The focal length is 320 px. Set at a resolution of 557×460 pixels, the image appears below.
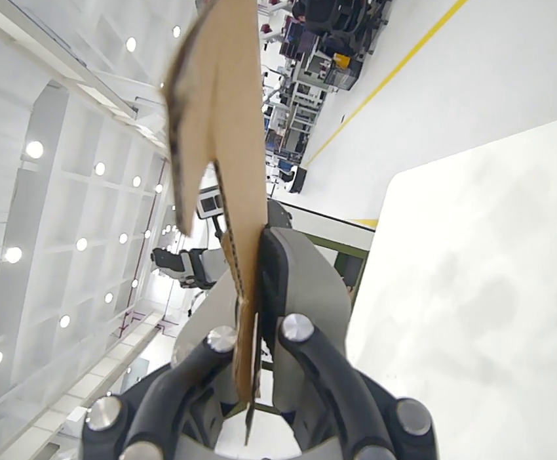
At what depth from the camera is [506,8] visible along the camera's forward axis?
1417 mm

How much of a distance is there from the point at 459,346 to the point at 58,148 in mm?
5825

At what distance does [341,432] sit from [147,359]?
23.725 feet

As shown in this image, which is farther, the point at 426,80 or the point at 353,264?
the point at 426,80

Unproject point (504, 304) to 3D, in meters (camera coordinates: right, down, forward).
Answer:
(0.232, 0.075, 0.308)

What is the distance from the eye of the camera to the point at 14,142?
4.047 meters

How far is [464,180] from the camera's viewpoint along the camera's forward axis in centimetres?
43.3

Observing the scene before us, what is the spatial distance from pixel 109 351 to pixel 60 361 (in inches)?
45.10

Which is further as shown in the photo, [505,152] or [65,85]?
[65,85]

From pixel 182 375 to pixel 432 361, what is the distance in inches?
15.94

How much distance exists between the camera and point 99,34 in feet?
16.028

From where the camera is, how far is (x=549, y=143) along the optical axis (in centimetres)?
30.8

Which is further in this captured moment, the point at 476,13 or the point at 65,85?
the point at 65,85

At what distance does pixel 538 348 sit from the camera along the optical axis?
25.8 cm

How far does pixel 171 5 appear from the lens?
6.198 meters

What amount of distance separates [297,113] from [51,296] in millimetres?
5193

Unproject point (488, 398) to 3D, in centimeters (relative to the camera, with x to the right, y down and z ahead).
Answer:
(20.9, 16.6, 29.0)

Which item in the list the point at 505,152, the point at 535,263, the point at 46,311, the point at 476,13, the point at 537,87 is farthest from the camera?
the point at 46,311

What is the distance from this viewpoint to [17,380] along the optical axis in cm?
438.8

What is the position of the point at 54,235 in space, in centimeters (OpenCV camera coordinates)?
(-366.6, 6.3, 487.7)

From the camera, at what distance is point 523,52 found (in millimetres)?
1236

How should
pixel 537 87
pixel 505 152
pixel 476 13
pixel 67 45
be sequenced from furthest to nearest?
1. pixel 67 45
2. pixel 476 13
3. pixel 537 87
4. pixel 505 152

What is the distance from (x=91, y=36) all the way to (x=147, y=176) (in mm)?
3031
